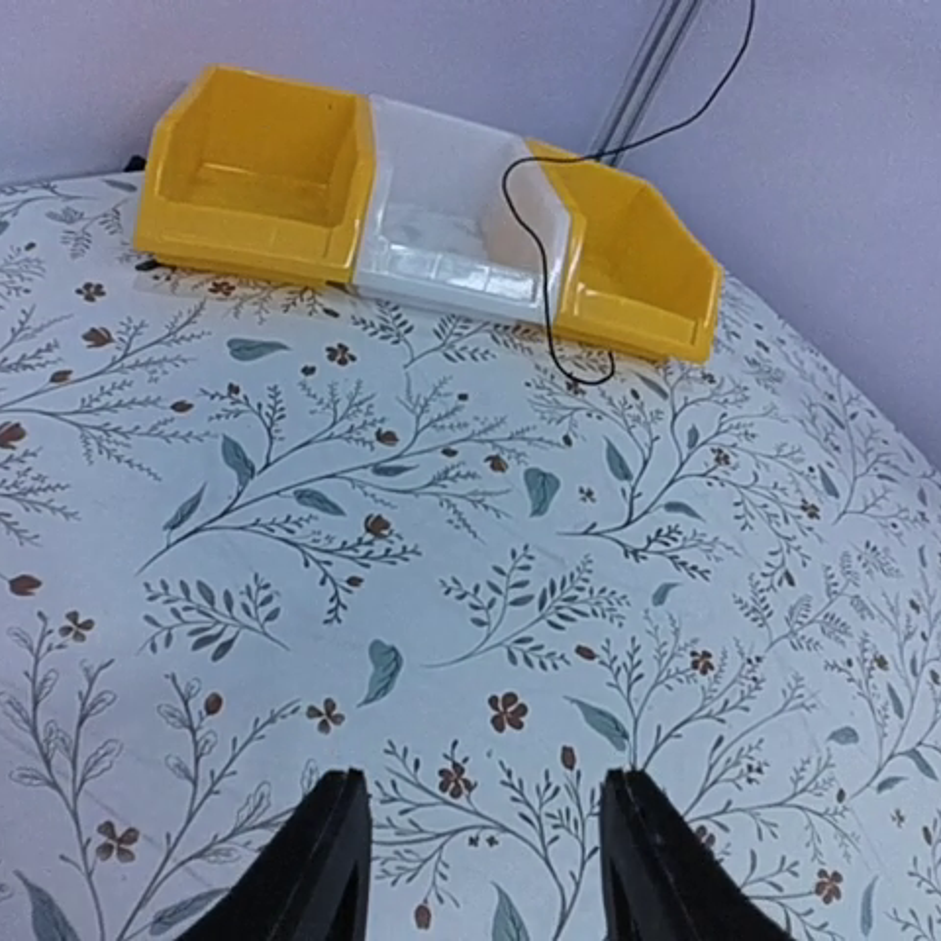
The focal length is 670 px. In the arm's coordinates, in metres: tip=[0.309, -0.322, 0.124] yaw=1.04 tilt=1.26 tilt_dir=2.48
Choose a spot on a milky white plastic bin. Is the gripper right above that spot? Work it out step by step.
Milky white plastic bin: pixel (453, 234)
Spot straight below the gripper: (339, 893)
Error right in the image ~ 0.021 m
Error up in the image ~ 0.430 m
Image right, in the arm's axes = (cos(yaw), sin(yaw)) = (cos(1.04), sin(1.04)) = (0.506, 0.862)
Image up, in the arm's axes = (-sin(yaw), cos(yaw)) = (-0.862, 0.506)
Move = error right * image right + error up * image up = 0.021 * (0.506, 0.862) + 0.430 * (-0.862, 0.506) = (-0.360, 0.236) m
Target = tip + move = (0.309, -0.322) + (-0.360, 0.236) = (-0.051, -0.086) m
Distance to move = sqrt((-0.360)**2 + 0.236**2) = 0.430 m
Lined up (within 0.02 m)? 0.430 >= 0.02, so no
